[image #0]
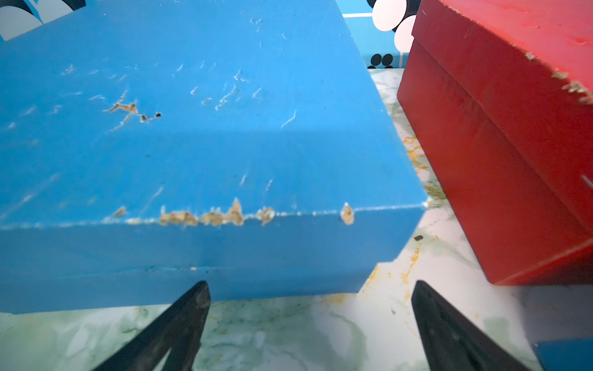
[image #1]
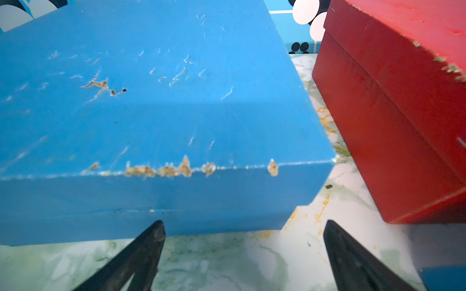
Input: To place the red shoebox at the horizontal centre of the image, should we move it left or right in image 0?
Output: left
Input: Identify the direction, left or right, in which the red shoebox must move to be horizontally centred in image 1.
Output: left
